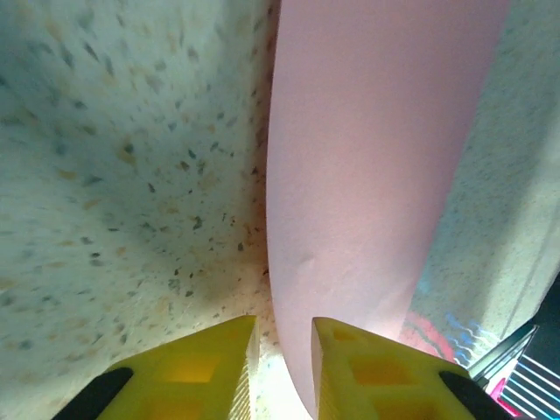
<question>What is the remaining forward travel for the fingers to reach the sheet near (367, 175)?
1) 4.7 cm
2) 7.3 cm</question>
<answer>1) 4.7 cm</answer>
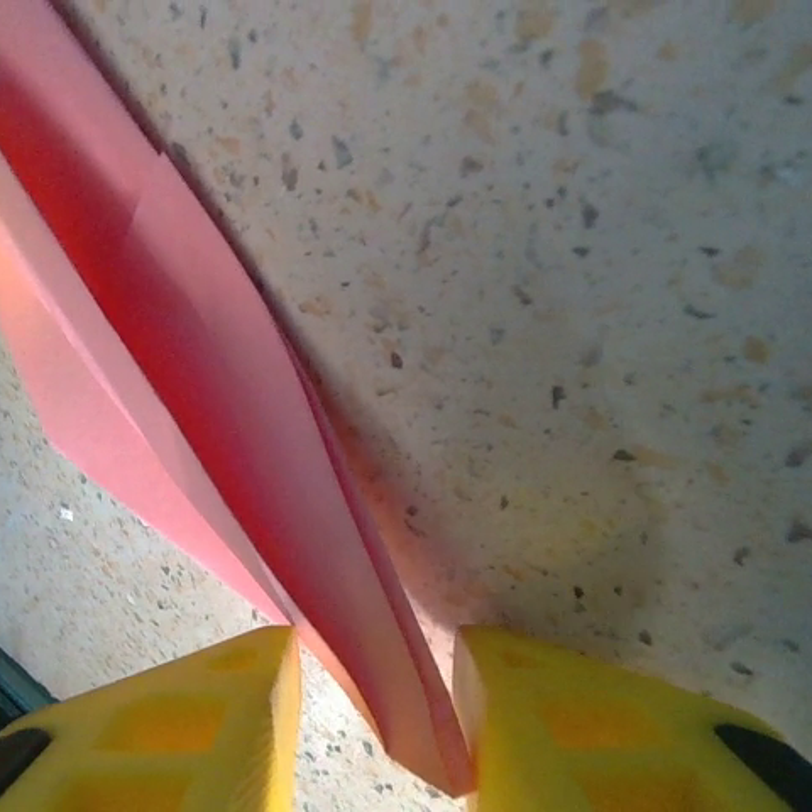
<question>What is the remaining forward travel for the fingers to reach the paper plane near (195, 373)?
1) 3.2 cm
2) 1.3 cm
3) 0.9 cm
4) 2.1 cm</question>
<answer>1) 3.2 cm</answer>
